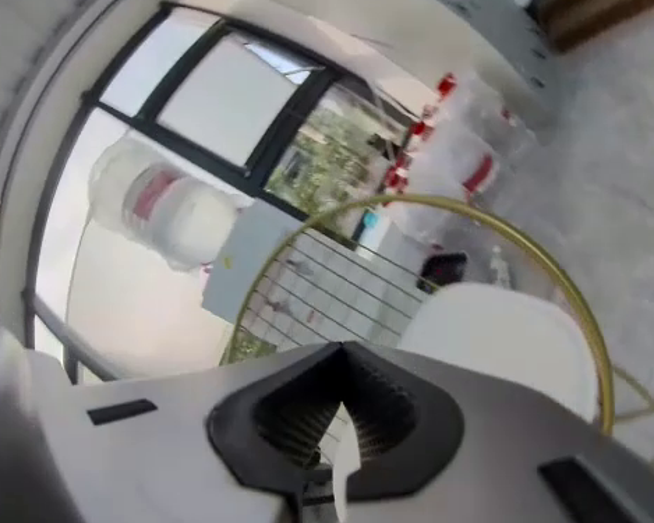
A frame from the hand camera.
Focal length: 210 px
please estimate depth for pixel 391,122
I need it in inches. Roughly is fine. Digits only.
47
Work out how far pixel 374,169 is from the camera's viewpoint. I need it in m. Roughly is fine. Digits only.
1.30
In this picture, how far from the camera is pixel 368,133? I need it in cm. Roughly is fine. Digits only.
125
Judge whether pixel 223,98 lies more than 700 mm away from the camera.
Yes
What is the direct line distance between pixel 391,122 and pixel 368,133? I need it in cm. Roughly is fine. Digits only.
17
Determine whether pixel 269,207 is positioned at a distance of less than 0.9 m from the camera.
Yes
